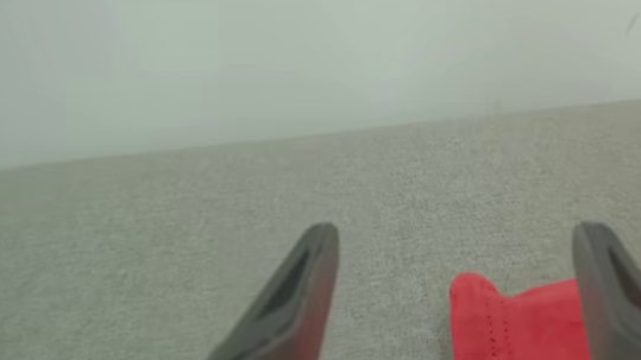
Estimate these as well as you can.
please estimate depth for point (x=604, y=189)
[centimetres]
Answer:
25.6 cm
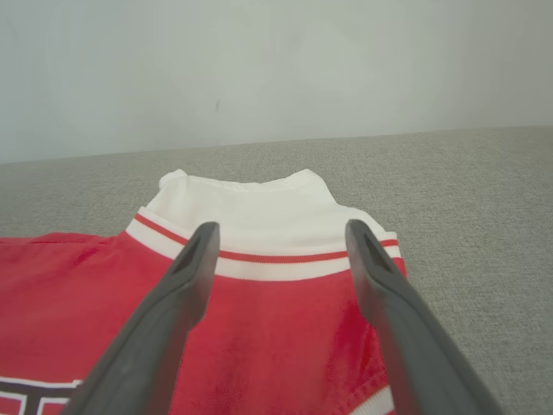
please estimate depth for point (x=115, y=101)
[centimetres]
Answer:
49.4 cm
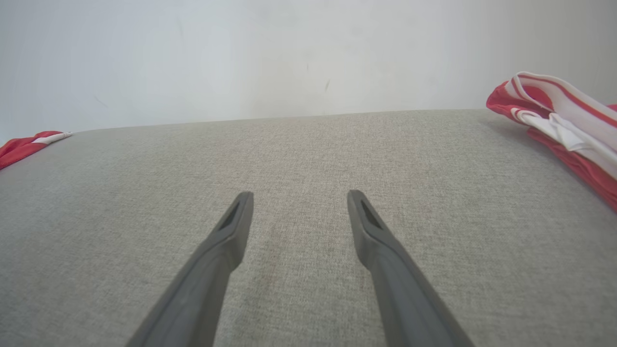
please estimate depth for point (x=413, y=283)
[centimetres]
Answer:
6.7 cm
